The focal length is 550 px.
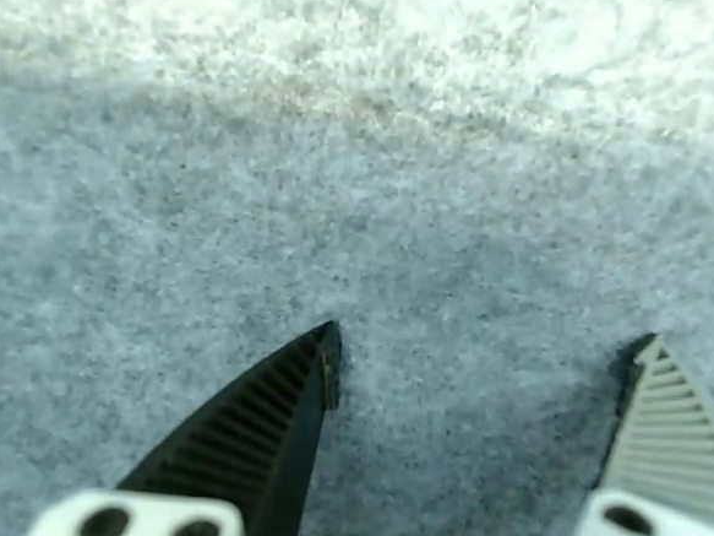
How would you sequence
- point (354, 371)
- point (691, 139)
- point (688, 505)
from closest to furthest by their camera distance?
point (688, 505)
point (691, 139)
point (354, 371)

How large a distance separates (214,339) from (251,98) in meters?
0.050

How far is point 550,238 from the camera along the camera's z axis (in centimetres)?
10.5

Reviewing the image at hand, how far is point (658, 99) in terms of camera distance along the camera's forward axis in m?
0.095

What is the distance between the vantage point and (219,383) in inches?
4.81

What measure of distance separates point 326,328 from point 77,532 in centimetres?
5.5

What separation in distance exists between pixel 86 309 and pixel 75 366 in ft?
0.048

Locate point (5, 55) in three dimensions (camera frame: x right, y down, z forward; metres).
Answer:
(-0.063, -0.038, 0.099)

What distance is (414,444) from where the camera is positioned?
12.6cm

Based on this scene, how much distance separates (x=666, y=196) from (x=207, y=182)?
0.281 ft

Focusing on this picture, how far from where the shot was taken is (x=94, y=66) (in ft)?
0.325

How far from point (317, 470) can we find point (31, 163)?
88mm

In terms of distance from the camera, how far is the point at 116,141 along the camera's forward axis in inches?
4.08

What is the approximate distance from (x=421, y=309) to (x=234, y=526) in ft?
0.183

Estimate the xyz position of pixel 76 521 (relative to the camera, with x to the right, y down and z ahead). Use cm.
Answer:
(-3.6, 3.2, 7.2)

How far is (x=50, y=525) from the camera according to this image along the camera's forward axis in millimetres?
71

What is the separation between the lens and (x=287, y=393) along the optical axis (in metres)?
0.103

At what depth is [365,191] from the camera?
4.10 inches

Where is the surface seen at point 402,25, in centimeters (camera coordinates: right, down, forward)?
(0.8, -4.1, 9.3)

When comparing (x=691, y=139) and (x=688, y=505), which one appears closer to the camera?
(x=688, y=505)

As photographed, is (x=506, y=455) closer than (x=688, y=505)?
No

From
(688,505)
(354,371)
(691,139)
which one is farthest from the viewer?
(354,371)
